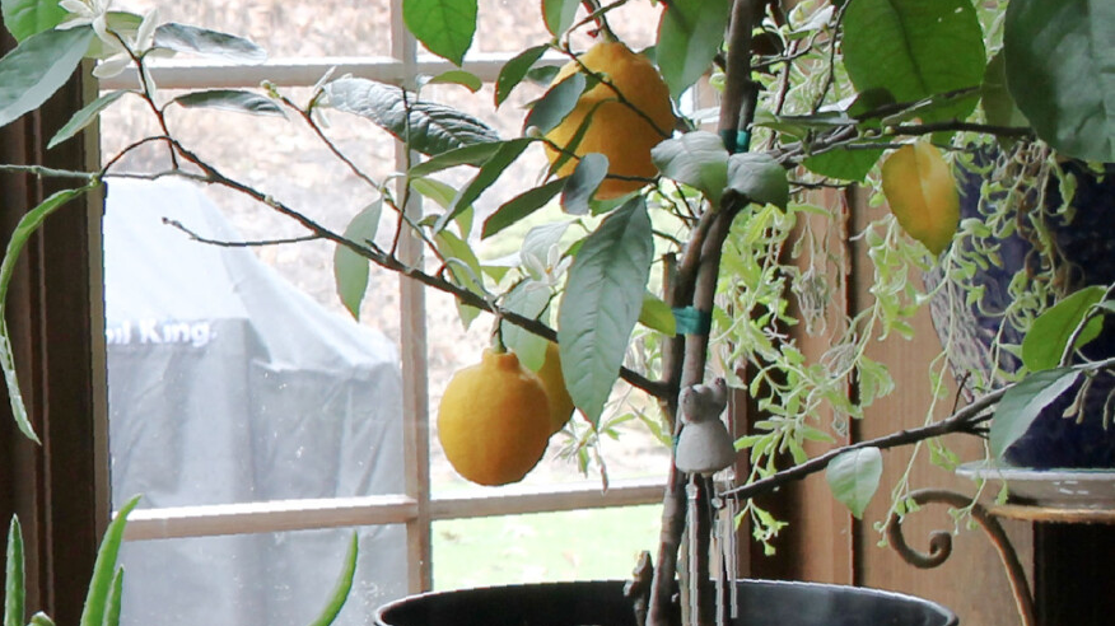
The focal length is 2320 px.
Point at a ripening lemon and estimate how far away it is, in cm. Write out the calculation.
Location: (615, 117)
Edges: (606, 200), (623, 43)
Apparent span = √((623 - 606)² + (200 - 43)²) = 158 px
Real span ≈ 8.0 cm
Distance = focal length · real span / apparent span = 2320 · 8.0 / 158 = 117.5 cm
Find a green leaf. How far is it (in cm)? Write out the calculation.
Location: (3, 293)
Edges: (19, 428), (45, 199)
Apparent span = √((45 - 19)² + (428 - 199)²) = 230 px
Real span ≈ 11.5 cm
Distance = focal length · real span / apparent span = 2320 · 11.5 / 230 = 116.0 cm
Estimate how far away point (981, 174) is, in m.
1.358
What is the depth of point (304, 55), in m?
1.758
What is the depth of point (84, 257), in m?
1.652
